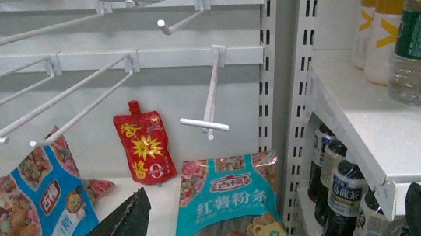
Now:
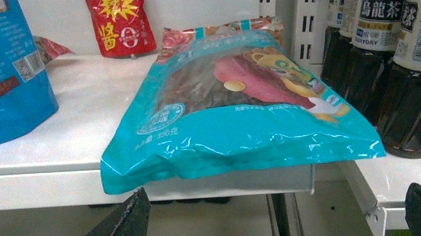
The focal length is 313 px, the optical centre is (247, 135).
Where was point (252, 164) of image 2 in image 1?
out of view
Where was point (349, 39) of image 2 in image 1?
[327, 191]
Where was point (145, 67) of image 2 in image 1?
[170, 200]
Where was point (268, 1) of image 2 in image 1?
[265, 135]
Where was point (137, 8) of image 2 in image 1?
[162, 149]
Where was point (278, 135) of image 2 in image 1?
out of view
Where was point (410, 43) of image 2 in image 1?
[361, 235]
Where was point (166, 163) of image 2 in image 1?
out of view
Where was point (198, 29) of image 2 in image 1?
[210, 161]
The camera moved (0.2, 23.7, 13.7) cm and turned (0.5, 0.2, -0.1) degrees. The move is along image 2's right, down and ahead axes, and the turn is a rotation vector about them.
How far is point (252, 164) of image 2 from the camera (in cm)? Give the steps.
Same point in image 1: out of view, so can't triangulate
Estimated depth ~ 22.9 cm
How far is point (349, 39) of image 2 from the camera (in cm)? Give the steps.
Same point in image 1: (327, 191)
Lens distortion: small
With the camera's turn undone = (327, 191) rotated by (-0.5, -0.2, 0.1) degrees = (326, 194)
Parallax in y = 194 - 39 = 155 px
Pixels from centre = 194 - 135 = 59 px
Depth = (focal length * move down - pixels from centre * move ahead) / parallax = (313 * 23.7 - 59 * 13.7) / 155 = (7418.1 - 808.3) / 155 = 6609.8 / 155 = 42.6 cm
